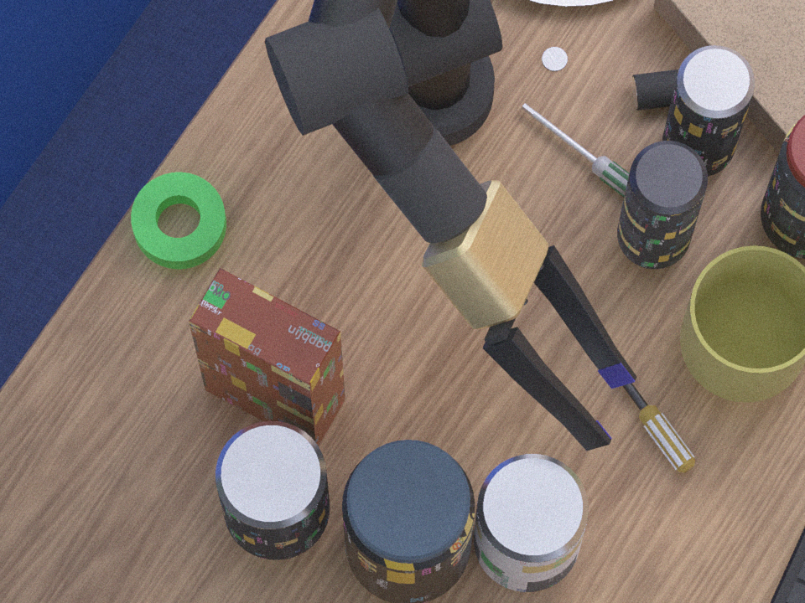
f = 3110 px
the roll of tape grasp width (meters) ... 0.07
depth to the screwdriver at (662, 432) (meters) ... 2.17
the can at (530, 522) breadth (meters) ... 0.07
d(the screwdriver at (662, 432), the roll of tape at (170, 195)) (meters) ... 0.39
